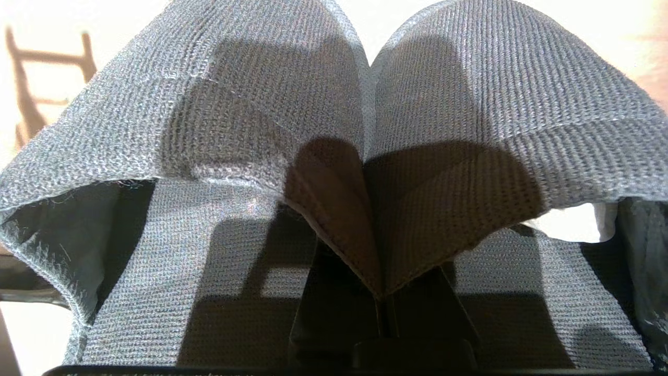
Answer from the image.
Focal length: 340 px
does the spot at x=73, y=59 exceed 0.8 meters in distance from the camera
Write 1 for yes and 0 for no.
0

